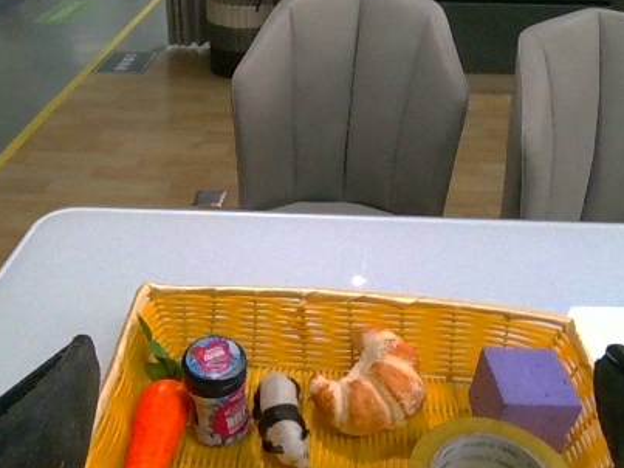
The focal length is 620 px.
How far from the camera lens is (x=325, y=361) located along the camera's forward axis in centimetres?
54.9

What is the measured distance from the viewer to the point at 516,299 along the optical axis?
0.67 meters

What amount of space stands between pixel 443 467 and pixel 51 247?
533 mm

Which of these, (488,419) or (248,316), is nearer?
(488,419)

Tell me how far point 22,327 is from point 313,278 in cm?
31.1

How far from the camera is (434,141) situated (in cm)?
107.7

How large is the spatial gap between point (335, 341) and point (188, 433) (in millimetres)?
148

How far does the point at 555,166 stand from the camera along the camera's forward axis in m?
1.09

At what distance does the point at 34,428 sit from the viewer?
7.7 cm

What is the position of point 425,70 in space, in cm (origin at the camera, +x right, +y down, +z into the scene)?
(19.1, -27.6, 105.4)

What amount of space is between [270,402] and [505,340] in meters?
0.22

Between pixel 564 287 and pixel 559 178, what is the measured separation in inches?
18.16

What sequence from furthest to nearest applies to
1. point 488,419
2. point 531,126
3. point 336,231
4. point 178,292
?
point 531,126 → point 336,231 → point 178,292 → point 488,419

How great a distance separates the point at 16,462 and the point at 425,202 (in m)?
1.10

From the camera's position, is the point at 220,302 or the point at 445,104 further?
the point at 445,104

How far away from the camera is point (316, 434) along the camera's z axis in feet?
1.63

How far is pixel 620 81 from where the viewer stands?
107.3 centimetres

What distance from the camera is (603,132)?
1.10 metres

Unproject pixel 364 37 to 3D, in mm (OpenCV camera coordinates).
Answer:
(91, -341, 1078)

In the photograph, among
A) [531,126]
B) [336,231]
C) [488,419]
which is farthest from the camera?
[531,126]

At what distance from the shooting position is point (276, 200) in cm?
124.3

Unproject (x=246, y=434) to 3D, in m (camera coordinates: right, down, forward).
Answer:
(-0.052, 0.159, 0.488)

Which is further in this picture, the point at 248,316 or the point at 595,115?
the point at 595,115
